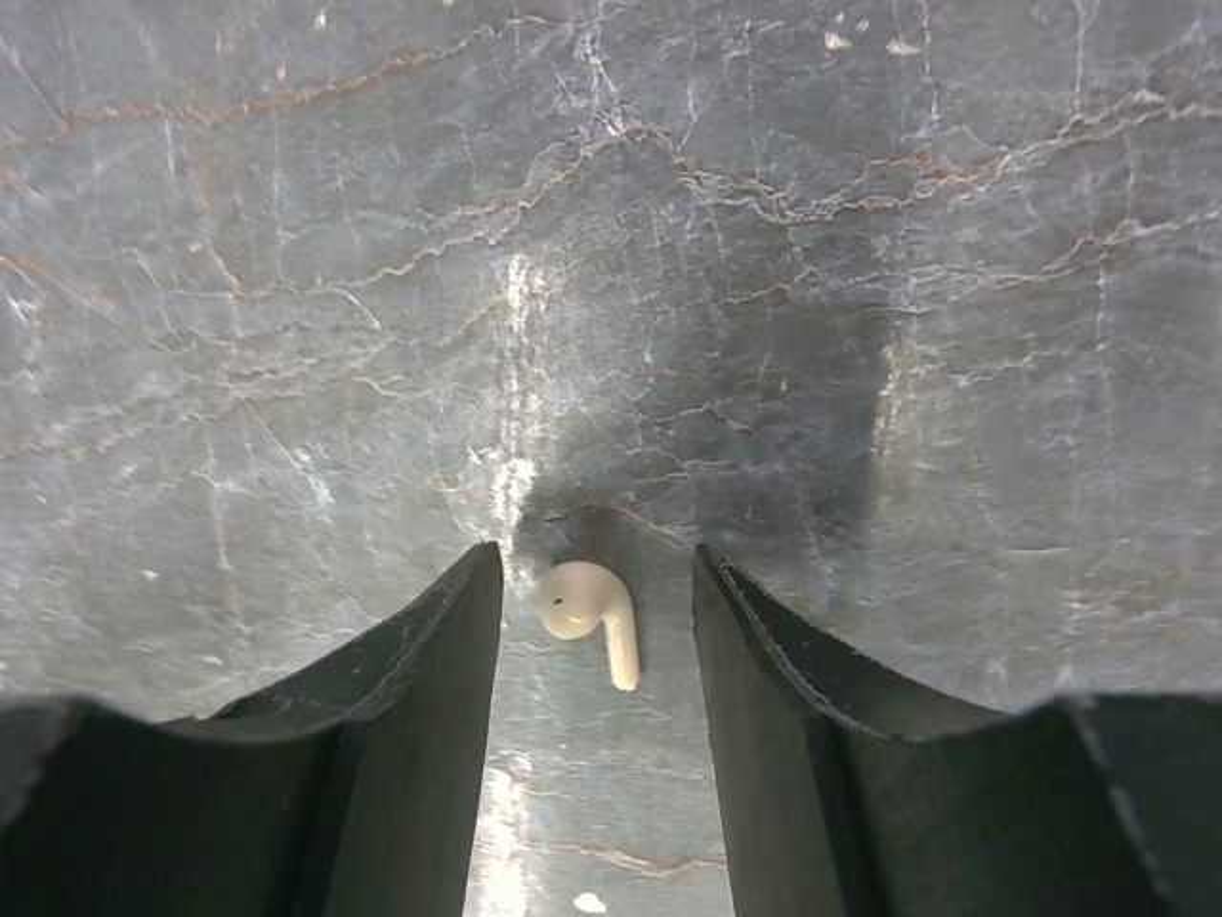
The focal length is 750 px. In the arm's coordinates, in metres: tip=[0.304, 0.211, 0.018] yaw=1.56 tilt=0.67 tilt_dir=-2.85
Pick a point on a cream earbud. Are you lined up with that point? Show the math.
Cream earbud: pixel (583, 593)
Going straight down, the gripper lands at: (606, 550)
Offset right in the image ≈ -0.005 m
Offset up in the image ≈ -0.009 m
Image right, in the arm's axes = (cos(yaw), sin(yaw)) = (cos(1.56), sin(1.56)) = (0.011, 1.000)
Image up, in the arm's axes = (-sin(yaw), cos(yaw)) = (-1.000, 0.011)
Move = offset right * image right + offset up * image up = -0.005 * (0.011, 1.000) + (-0.009) * (-1.000, 0.011) = (0.009, -0.005) m
Goal = tip + move = (0.304, 0.211) + (0.009, -0.005) = (0.313, 0.206) m
Length of the move = sqrt(0.009^2 + (-0.005)^2) = 0.010 m
Lined up (within 0.02 m)? 0.010 < 0.02, so yes
